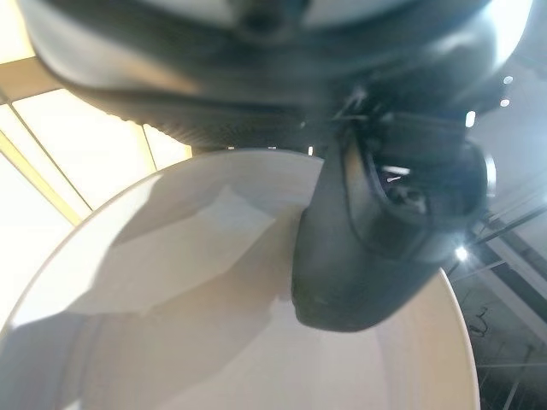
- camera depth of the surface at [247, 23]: 0.063 m.
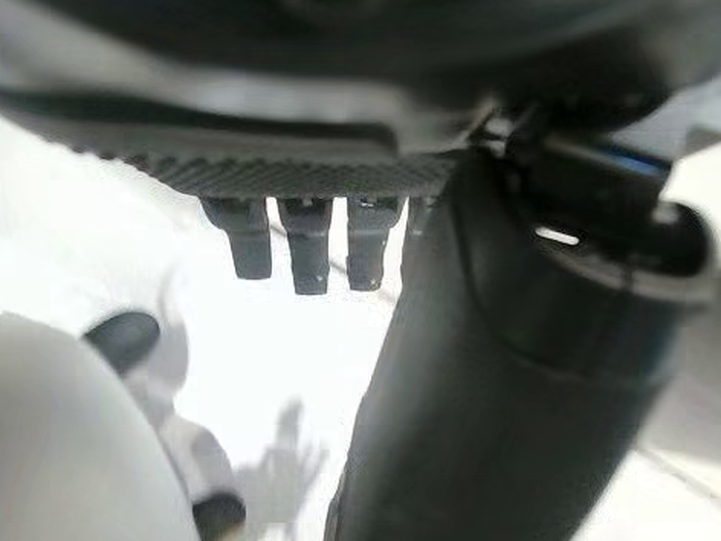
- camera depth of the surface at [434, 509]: 0.059 m.
